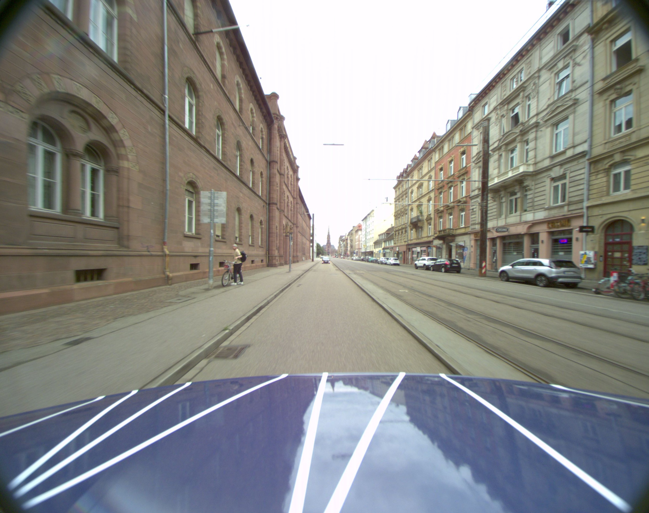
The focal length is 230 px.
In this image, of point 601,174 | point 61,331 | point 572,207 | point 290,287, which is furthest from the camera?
point 572,207

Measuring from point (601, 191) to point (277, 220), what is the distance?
26912 mm

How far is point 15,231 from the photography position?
5041mm

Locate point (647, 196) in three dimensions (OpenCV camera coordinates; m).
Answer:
(16.38, -3.20, 11.60)

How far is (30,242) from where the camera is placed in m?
5.49

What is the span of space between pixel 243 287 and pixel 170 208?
4695 mm

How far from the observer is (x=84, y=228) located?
21.9ft

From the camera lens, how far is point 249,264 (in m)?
20.0

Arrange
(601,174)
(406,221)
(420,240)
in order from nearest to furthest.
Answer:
(601,174) → (420,240) → (406,221)

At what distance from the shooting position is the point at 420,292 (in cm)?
974

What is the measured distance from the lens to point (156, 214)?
917 centimetres

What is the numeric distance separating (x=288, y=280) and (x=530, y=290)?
515 inches

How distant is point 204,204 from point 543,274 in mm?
17150

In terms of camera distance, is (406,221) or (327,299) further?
(406,221)

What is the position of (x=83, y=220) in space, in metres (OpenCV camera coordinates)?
(-7.51, -1.20, 7.05)

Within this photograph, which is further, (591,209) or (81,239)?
(591,209)

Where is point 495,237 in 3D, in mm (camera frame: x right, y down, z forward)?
(16526, -2122, 22224)

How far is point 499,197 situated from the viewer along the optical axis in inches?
860

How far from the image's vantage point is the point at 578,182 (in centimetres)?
1494

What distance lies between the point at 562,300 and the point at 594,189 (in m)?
10.9

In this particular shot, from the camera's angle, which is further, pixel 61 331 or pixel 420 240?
pixel 420 240

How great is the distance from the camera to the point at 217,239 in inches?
591

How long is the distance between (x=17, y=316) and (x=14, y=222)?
205 centimetres
